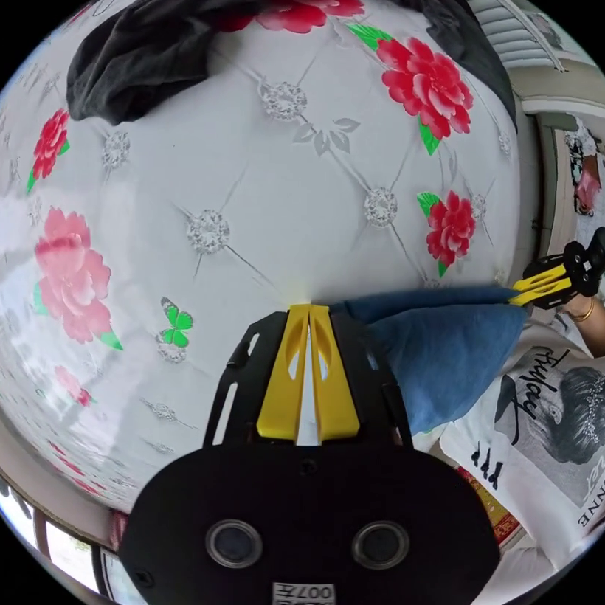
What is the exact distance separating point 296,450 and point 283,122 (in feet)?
0.650

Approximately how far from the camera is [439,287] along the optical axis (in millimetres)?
216

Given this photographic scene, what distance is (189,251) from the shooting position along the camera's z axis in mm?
154

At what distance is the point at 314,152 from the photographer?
14.1 centimetres

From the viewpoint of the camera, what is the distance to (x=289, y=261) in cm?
17.3

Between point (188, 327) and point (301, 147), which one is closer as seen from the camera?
point (301, 147)

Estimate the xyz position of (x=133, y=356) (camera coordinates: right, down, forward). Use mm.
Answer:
(-188, 58, 180)

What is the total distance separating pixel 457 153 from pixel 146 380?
0.439 meters

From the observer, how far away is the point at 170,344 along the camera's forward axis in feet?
0.600

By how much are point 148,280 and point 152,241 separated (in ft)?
0.115

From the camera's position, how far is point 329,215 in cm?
16.3

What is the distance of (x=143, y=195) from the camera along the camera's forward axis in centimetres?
12.7

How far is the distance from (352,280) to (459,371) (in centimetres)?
17.6

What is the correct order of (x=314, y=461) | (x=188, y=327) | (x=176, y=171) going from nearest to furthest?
(x=314, y=461)
(x=176, y=171)
(x=188, y=327)

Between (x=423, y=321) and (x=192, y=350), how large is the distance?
23.5cm

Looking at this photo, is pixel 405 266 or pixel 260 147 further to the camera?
pixel 405 266

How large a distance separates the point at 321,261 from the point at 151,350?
195 millimetres

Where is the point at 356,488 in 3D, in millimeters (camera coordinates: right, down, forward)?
(13, 48, 39)

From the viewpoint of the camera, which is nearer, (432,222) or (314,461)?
(314,461)

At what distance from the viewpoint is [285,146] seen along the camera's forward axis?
13.5 cm

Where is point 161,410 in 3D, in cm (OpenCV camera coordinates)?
(-18.9, 14.1, 21.7)

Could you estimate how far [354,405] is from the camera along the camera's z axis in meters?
0.068

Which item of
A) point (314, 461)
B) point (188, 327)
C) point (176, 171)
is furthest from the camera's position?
point (188, 327)
